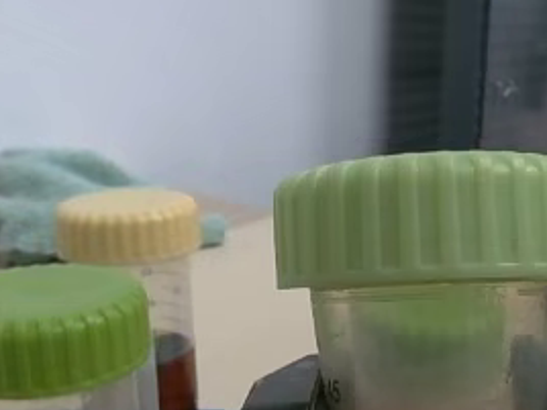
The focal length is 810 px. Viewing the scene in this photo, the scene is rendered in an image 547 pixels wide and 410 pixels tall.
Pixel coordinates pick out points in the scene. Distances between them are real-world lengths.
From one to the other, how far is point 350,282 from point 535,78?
1.134 metres

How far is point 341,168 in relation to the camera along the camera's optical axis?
7.7cm

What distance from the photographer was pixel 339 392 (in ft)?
0.270

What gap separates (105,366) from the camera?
0.131m

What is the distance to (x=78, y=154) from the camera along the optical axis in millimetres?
646

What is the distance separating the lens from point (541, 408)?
7.8cm

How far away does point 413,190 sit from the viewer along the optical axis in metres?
0.073

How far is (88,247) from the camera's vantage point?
0.656 ft

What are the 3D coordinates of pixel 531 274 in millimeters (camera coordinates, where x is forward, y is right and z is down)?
(73, 24, 6)

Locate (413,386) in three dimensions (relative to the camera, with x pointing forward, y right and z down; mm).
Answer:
(77, 14, 18)

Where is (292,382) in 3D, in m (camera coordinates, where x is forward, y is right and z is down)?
(0.084, 0.002, 0.019)

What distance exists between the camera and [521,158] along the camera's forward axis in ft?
0.247

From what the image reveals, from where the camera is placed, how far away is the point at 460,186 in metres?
0.072
